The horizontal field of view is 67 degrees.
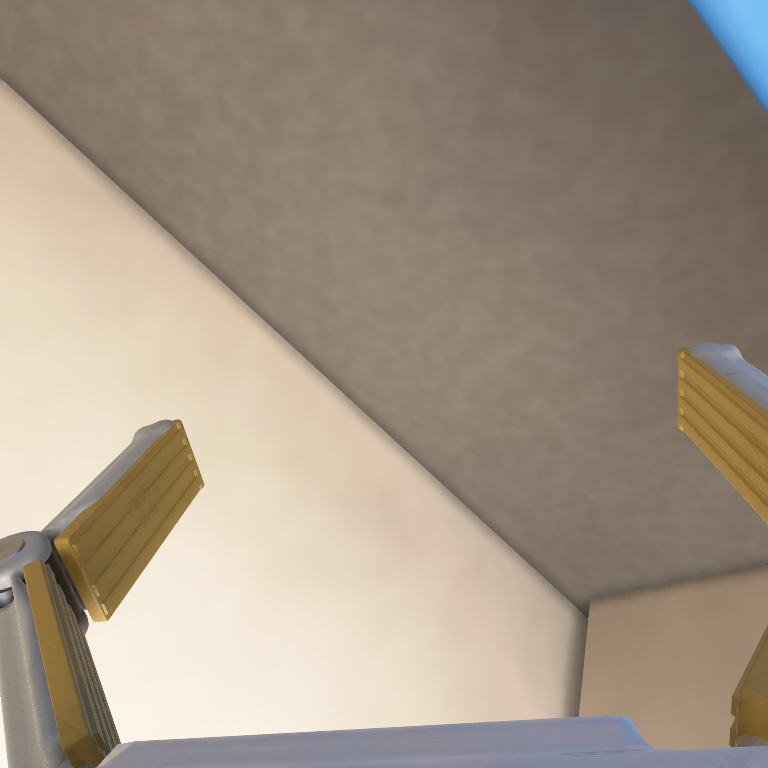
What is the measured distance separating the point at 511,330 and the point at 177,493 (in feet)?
3.263

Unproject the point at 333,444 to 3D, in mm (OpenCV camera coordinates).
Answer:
(-113, 135, 1290)

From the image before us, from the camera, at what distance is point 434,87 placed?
34.78 inches

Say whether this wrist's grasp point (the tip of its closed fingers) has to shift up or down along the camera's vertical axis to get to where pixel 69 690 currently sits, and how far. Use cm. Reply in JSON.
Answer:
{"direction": "down", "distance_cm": 3.4}

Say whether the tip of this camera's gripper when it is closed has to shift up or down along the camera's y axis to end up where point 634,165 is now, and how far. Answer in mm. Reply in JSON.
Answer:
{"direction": "up", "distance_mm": 334}

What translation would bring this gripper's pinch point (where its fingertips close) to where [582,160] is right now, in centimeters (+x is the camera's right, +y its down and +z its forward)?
(29.0, -35.0, 70.4)

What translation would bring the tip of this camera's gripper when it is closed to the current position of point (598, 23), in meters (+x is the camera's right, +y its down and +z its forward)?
(0.273, -0.488, 0.593)

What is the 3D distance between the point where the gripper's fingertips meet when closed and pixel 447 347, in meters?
1.024

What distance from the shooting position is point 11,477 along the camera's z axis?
2.843ft

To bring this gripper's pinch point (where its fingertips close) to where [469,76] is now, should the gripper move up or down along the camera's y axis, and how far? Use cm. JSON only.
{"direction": "up", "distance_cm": 46.7}

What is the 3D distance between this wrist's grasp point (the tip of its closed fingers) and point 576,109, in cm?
82.4

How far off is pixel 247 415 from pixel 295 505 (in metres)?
0.207

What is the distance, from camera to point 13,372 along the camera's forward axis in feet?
3.055

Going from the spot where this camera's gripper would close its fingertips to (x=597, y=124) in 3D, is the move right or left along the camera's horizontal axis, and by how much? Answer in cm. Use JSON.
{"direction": "right", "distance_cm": 29.9}

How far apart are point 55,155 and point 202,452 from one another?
66.8 centimetres

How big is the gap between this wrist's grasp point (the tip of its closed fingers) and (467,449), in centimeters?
120.2

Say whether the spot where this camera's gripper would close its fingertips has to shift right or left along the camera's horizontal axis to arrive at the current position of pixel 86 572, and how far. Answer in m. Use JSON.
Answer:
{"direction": "left", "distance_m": 0.077}

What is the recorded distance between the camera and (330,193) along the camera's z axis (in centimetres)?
105.7

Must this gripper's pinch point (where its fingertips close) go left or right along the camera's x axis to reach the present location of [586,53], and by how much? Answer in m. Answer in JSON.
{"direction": "right", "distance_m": 0.266}

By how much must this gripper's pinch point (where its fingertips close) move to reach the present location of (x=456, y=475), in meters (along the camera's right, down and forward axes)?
(0.167, 0.214, 1.249)
